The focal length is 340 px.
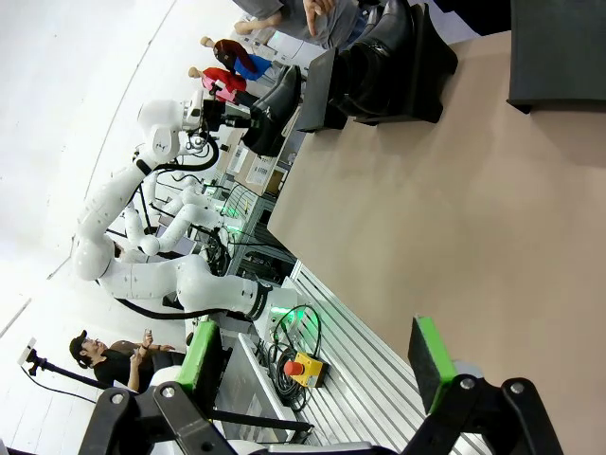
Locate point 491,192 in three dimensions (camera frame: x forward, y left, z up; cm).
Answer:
(43.1, -26.5, 5.8)

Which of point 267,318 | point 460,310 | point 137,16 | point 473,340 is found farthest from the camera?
point 137,16

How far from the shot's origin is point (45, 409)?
181.7 cm

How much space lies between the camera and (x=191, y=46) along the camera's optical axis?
3406 millimetres

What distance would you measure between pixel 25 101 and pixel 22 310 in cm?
247.9

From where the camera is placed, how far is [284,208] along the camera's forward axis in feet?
3.798

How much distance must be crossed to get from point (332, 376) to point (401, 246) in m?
0.441

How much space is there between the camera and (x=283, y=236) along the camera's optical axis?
1065 mm

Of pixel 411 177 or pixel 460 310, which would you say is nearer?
pixel 460 310

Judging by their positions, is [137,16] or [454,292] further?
[137,16]

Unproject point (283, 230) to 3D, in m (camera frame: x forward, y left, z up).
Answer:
(1.082, 0.063, 0.011)

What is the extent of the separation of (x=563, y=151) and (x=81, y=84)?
4.390m

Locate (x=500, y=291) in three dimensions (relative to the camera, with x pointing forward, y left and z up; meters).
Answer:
(0.372, -0.243, -0.071)

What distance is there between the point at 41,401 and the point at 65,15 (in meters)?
4.093

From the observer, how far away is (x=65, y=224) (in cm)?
362.9

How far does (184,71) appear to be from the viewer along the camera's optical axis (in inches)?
137.49

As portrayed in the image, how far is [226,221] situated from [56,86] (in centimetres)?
298.2

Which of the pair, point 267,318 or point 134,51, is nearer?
point 267,318

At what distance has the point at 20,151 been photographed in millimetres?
3140

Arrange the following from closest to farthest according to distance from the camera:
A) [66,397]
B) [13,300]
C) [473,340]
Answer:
[473,340] → [66,397] → [13,300]

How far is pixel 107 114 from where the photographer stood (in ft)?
11.120

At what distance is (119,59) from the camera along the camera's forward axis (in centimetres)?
320.0

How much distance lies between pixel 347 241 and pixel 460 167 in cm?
30.8
